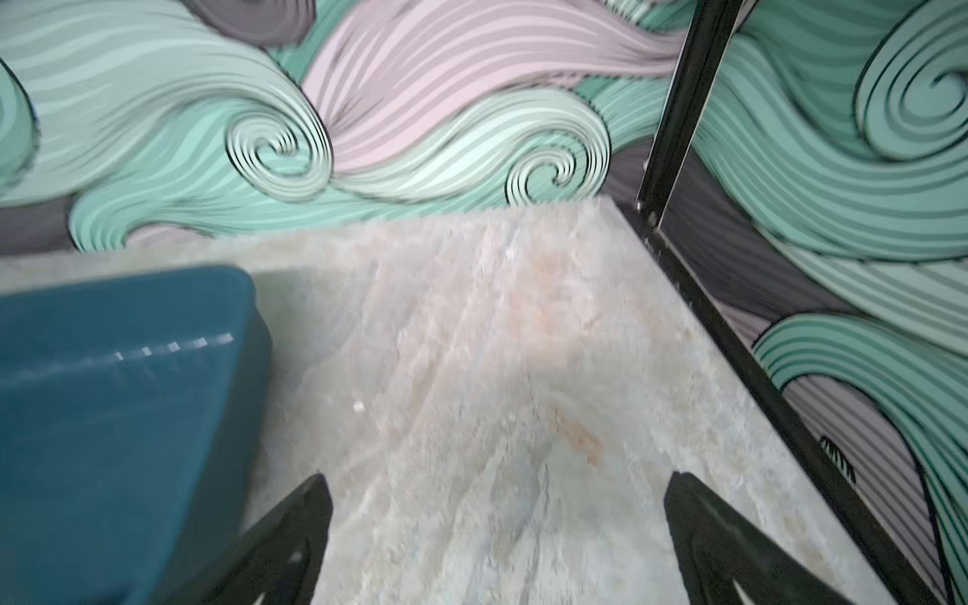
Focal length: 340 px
(1) Left/right offset of the blue bowl near (136, 360) with respect to the end effector in meters? Number only. Positive means right.
Solution: -0.310
(2) How far is the blue bowl near (136, 360) from where the picture was taken in meters? Number only.
Solution: 0.293
